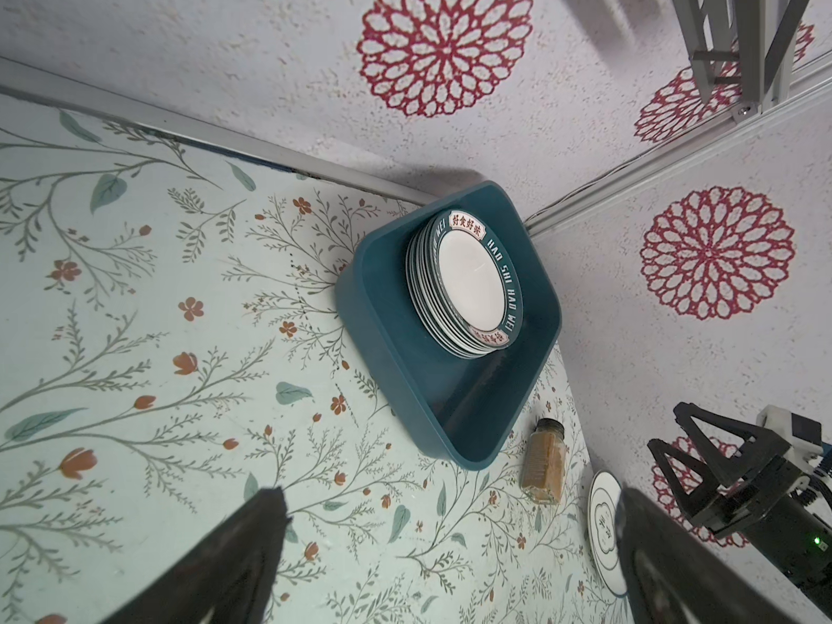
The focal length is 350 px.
If a tag for the gripper must sit beside it facing the amber jar, should it go on the gripper's right or left side? right
Suppose you stand behind the camera facing the same way. Which shoulder, right or left, is the amber jar closer to? right
